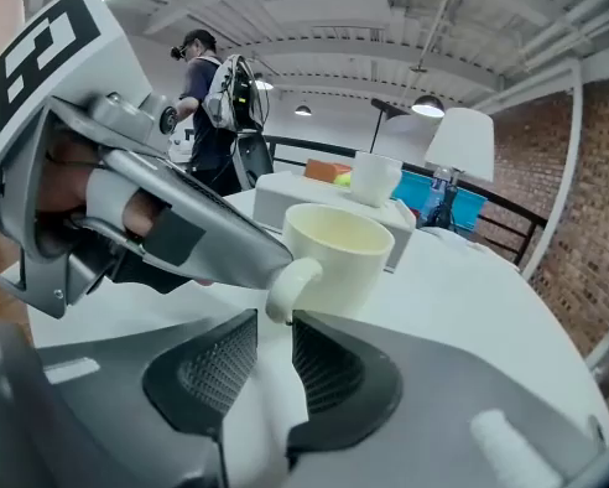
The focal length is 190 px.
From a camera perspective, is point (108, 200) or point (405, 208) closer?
point (108, 200)

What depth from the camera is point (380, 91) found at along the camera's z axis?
3.598 meters

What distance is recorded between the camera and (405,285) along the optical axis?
9.82 inches

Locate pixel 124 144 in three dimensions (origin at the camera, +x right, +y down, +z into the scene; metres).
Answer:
(-0.072, -0.039, 0.048)

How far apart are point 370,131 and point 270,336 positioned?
5.674 meters

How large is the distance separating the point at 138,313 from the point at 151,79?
13.476ft

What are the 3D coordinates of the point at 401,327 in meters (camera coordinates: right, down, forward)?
(0.101, 0.087, 0.182)

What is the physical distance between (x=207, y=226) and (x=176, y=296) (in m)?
0.132

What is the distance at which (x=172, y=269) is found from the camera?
0.198 feet

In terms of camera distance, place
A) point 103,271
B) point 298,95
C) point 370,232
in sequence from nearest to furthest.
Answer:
point 103,271, point 370,232, point 298,95

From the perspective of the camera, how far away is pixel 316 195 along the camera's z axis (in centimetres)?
28.8

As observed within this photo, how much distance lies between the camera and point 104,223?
0.153 feet

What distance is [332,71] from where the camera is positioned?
337.5cm

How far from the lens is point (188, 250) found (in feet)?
0.197

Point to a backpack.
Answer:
(217, 112)

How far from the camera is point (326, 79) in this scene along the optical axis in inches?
146.76

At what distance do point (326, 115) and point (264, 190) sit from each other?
5.554m

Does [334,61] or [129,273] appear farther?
[334,61]
